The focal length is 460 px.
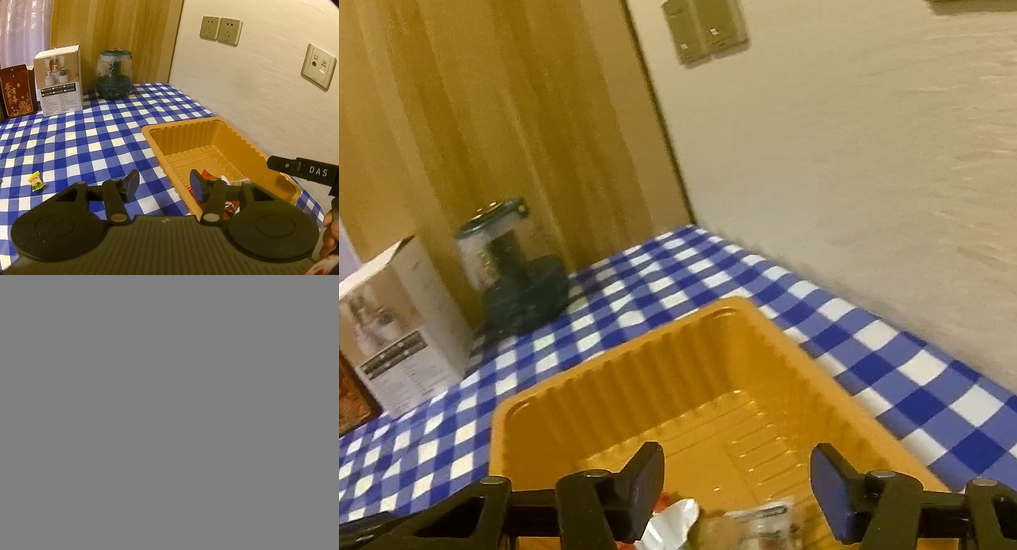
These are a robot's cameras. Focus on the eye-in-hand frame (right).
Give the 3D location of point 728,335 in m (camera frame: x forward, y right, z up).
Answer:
(0.350, 0.038, -0.045)

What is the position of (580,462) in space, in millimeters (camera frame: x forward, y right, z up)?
(341, -80, -144)

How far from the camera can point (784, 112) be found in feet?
1.307

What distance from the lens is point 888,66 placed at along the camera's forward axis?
0.849 ft

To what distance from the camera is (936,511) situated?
7.1 cm

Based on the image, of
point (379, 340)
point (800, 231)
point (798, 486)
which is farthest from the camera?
point (379, 340)

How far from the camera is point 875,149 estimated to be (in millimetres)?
306

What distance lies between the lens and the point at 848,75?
0.976ft

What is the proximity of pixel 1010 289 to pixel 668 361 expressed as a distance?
247mm

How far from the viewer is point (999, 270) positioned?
0.237 meters

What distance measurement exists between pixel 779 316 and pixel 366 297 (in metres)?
0.484

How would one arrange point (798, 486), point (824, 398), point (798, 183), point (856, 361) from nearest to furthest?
point (824, 398)
point (798, 486)
point (856, 361)
point (798, 183)

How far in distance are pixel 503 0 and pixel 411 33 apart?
0.466ft

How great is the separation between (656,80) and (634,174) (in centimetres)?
15.2

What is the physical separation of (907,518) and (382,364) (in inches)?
24.36

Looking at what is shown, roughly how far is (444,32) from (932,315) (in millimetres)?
697

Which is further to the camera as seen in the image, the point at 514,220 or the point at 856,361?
the point at 514,220

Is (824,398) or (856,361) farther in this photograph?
(856,361)

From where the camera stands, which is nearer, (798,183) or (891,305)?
(891,305)

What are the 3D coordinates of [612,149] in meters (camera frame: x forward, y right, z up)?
(0.690, -0.101, 0.192)

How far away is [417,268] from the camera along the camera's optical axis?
1.824 feet

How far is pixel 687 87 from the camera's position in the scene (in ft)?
1.873

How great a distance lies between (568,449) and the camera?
34.0cm
